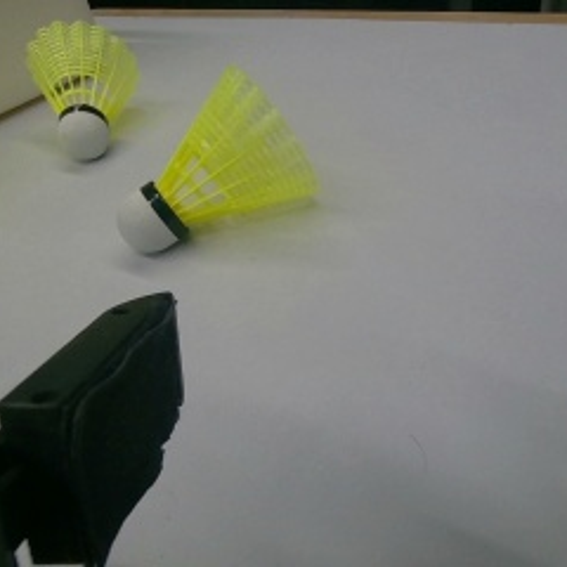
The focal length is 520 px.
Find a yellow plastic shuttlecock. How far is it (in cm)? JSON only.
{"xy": [239, 171], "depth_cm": 20.7}
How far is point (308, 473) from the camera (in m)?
0.139
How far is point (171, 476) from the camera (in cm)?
14.4
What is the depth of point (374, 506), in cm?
13.0
